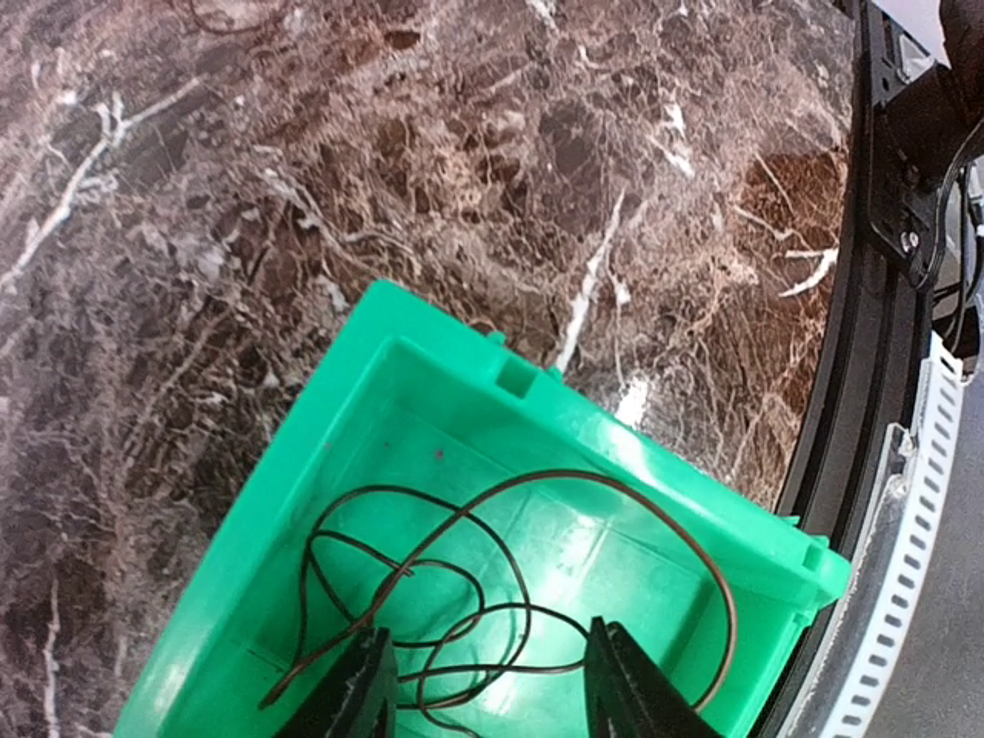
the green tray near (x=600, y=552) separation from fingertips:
9.3 cm.
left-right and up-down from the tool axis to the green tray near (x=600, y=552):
4.0 cm right and 4.3 cm down.
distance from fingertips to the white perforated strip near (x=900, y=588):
24.2 cm.
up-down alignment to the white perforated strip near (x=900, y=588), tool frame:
9.2 cm down.
